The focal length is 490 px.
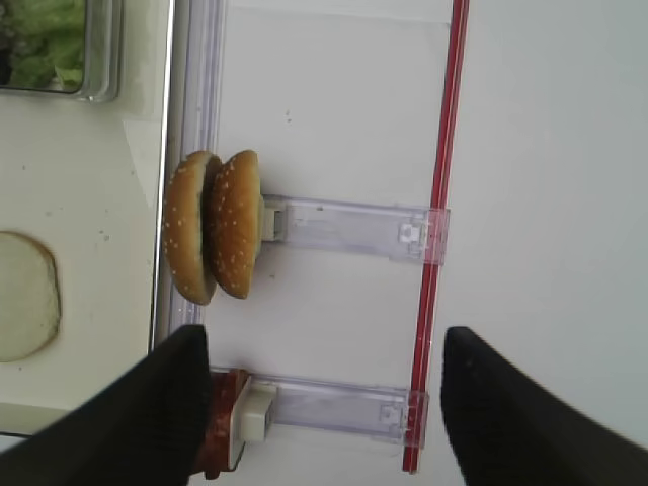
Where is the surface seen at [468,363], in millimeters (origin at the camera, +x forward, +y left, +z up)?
(100, -28, -27)

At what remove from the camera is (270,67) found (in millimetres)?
338

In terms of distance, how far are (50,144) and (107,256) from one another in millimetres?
88

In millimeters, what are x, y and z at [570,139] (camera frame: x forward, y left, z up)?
(331, -162, 59)

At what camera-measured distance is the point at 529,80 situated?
0.330 metres

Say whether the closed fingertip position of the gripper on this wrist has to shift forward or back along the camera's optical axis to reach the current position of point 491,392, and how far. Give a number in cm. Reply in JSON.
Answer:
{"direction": "back", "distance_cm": 3.0}

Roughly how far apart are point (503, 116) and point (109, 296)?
0.300 m

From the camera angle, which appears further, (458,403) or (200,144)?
(200,144)

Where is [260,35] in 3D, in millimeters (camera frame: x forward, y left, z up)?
(337, 45, 130)

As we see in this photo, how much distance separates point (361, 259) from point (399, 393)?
3.88 inches

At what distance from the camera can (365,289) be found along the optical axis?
1.136 ft

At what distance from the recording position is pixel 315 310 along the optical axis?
0.349m

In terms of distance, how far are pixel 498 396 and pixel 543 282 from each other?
279 millimetres

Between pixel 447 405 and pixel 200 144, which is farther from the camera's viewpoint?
pixel 200 144

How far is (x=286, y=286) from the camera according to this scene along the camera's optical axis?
349 millimetres

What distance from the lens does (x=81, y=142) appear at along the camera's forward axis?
13.67 inches

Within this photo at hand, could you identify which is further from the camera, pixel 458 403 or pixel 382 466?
pixel 382 466

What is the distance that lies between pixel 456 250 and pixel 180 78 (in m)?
0.223

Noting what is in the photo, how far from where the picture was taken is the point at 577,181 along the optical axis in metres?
0.333

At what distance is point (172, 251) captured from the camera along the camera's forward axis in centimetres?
26.2

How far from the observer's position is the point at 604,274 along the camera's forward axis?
0.337 metres

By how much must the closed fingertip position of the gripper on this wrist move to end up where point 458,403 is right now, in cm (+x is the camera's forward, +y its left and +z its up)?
(-1.2, -2.8, -0.5)

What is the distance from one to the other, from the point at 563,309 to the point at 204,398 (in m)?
0.295

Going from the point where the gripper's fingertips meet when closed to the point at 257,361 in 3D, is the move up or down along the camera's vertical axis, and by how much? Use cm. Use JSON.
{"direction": "down", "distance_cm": 6.3}

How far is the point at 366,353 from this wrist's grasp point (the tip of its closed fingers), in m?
0.239
